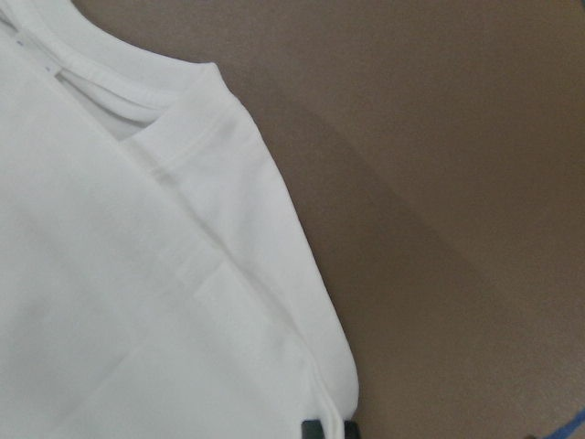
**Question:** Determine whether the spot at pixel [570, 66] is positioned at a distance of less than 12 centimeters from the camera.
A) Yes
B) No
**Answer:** B) No

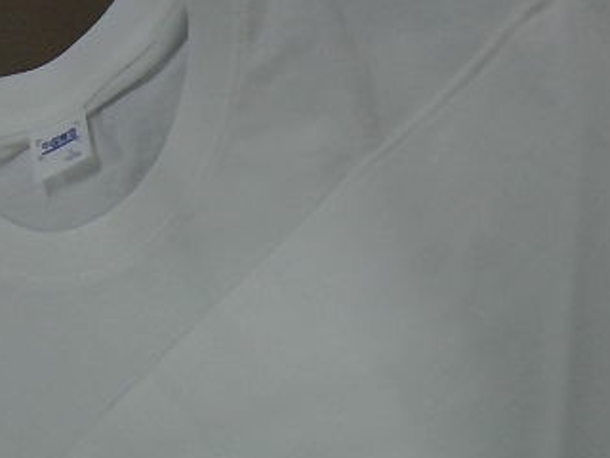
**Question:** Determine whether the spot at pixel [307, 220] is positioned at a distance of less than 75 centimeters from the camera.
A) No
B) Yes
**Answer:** B) Yes

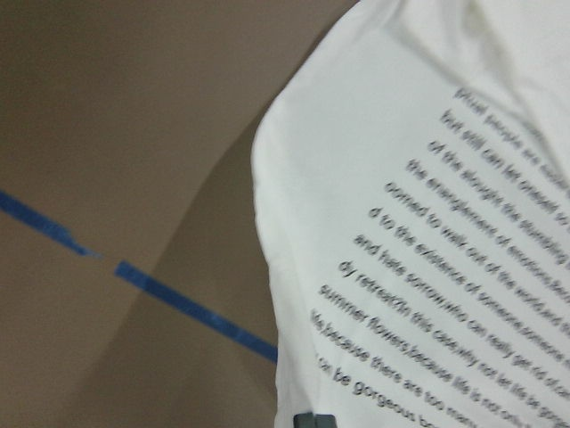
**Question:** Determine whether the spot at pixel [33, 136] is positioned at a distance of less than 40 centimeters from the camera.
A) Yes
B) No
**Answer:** A) Yes

